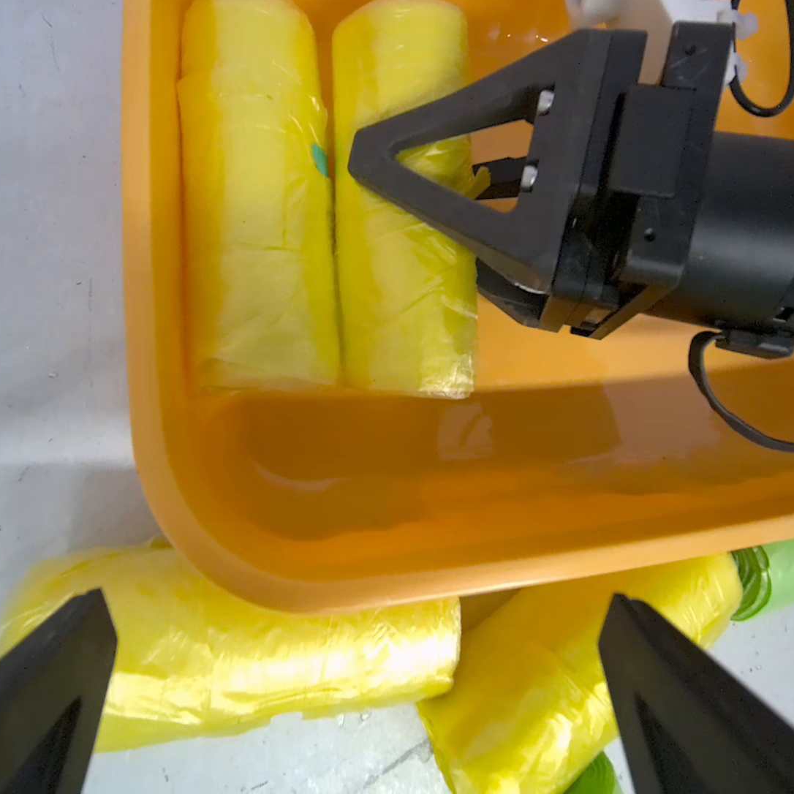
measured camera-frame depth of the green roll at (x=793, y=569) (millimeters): 192
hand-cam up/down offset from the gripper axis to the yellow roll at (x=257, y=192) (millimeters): up: 58
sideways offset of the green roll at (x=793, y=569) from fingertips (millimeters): right: 163
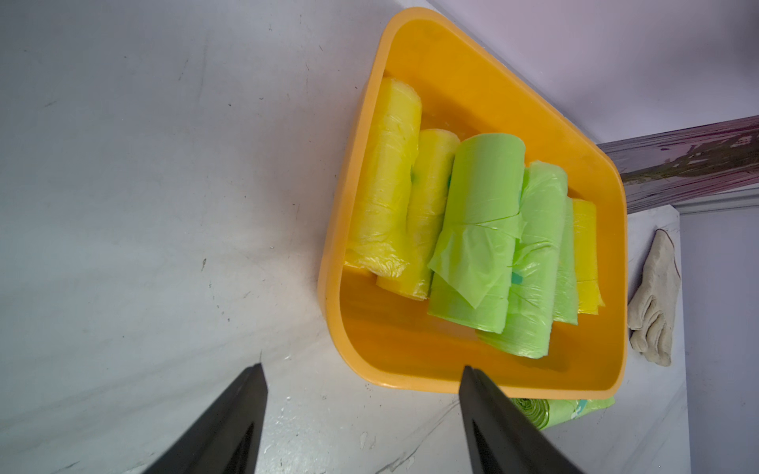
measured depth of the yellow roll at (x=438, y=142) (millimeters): 217
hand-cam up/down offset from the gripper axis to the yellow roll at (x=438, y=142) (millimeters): up: 52
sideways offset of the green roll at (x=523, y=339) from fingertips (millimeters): right: 105
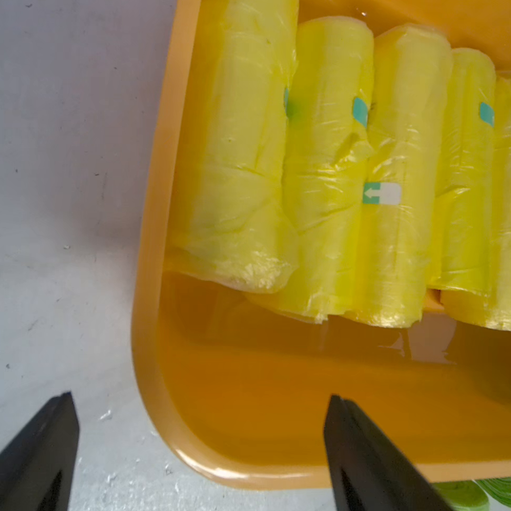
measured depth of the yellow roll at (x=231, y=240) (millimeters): 132
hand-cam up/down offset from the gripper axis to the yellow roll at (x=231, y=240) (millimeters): up: 22
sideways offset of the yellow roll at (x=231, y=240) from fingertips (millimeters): right: 6
